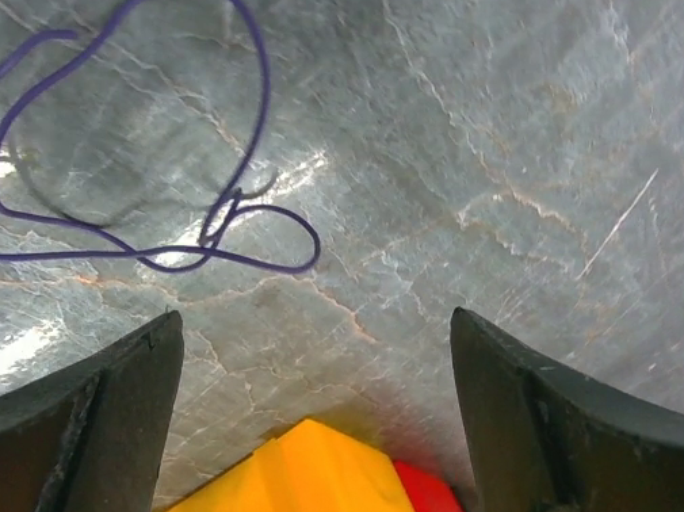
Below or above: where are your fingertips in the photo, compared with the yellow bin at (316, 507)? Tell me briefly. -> The fingertips appear above the yellow bin at (316, 507) in the photo.
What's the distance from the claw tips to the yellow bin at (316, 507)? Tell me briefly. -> Around 5.5 inches to the yellow bin.
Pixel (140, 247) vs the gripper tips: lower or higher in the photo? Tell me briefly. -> Pixel (140, 247) is higher in the photo.
